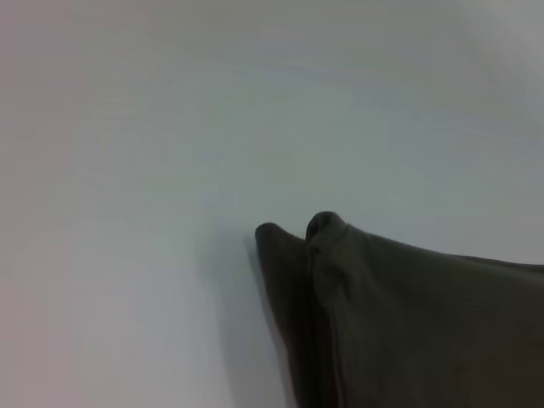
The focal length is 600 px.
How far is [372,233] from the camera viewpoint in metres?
0.325

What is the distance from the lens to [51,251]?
0.809ft

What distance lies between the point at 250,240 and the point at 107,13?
210 millimetres

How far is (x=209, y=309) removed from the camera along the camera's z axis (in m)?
0.256

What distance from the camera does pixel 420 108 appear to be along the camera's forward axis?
48.1 cm

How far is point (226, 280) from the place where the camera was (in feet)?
0.890

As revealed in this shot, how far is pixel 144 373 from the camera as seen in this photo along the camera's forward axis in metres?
0.223

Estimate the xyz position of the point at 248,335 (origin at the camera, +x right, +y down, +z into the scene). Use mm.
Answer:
(-10, 56, 254)

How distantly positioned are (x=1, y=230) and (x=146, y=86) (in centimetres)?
14.5

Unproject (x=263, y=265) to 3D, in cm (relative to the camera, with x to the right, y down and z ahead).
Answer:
(-0.4, 2.9, 28.5)

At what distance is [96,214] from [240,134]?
11.8cm

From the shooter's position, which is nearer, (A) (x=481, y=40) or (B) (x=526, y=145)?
(B) (x=526, y=145)

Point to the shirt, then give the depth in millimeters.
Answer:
[419,328], 288 millimeters

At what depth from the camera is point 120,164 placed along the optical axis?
0.301 metres

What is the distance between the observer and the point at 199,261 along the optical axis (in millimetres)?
274

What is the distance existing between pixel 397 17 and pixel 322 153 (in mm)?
304

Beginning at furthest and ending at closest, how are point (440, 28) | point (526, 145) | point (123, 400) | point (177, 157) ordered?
1. point (440, 28)
2. point (526, 145)
3. point (177, 157)
4. point (123, 400)

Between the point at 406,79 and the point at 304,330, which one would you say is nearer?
the point at 304,330
